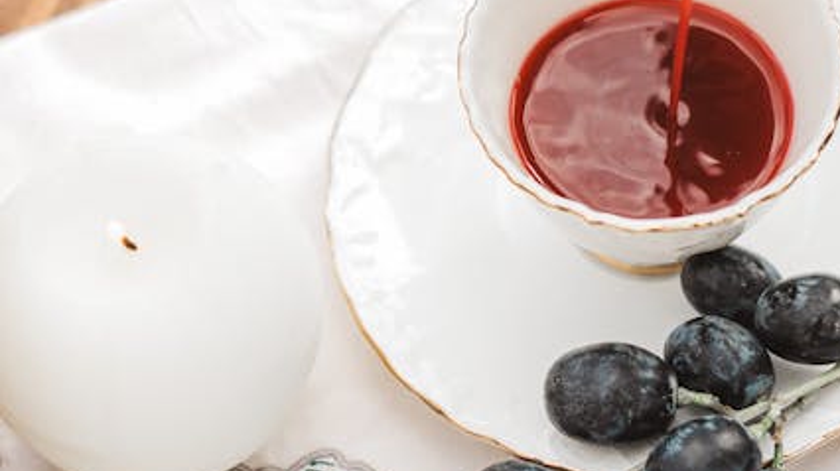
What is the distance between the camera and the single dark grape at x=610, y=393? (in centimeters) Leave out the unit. 52.8
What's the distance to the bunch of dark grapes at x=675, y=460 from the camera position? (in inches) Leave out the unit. 20.2
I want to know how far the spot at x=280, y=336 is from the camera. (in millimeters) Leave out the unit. 538
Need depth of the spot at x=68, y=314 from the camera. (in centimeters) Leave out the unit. 52.0
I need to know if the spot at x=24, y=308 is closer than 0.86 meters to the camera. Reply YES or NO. YES
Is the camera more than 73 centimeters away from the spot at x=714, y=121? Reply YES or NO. NO
